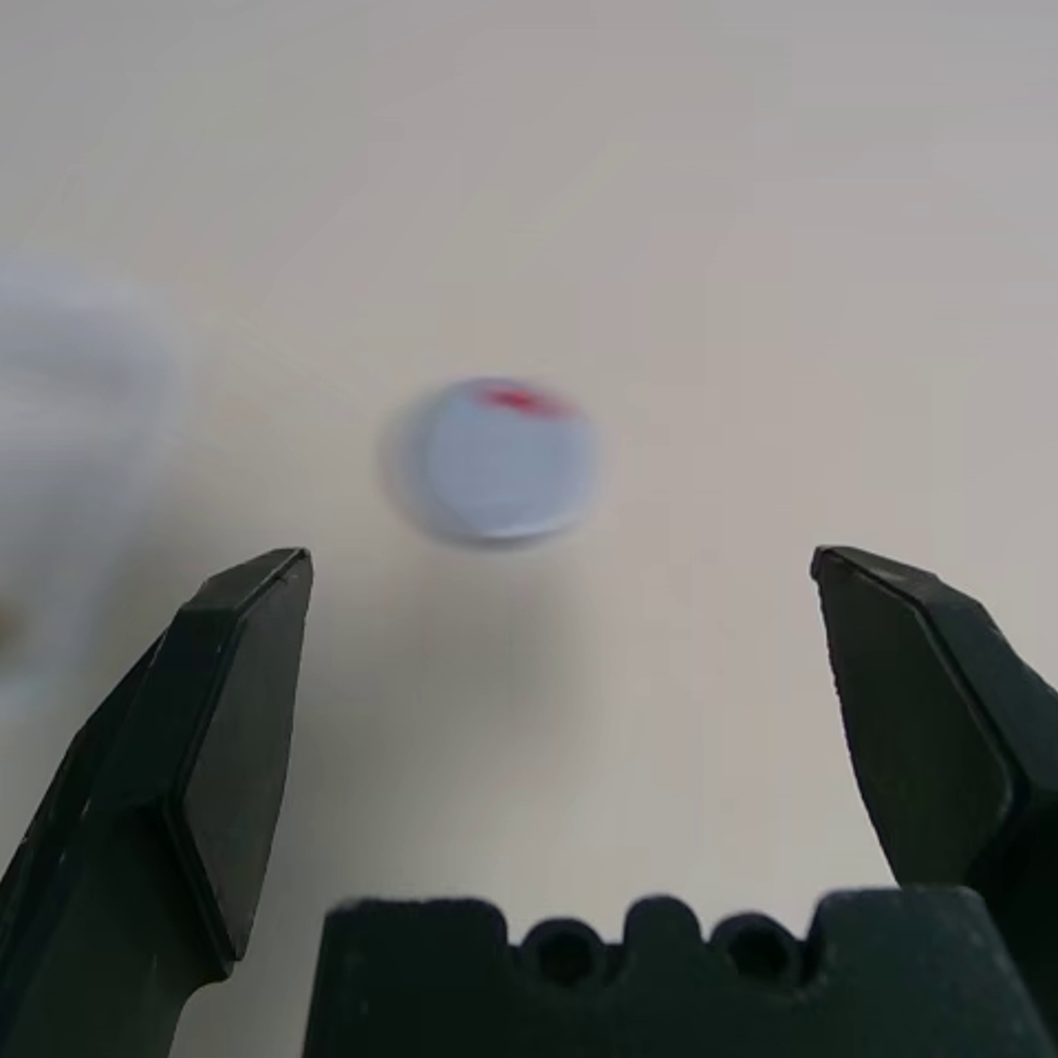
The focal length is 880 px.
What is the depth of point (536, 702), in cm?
20.7
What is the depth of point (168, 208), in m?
0.28
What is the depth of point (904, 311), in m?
0.26
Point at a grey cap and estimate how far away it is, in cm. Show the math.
Position in the image: (501, 468)
Edge pixels: (411, 460), (594, 460)
Size in the image = 594 - 411 = 183 px
Real size: about 4.9 cm
Distance from the camera = focal length * real size / size in the image = 880 * 4.9 / 183 = 23.6 cm
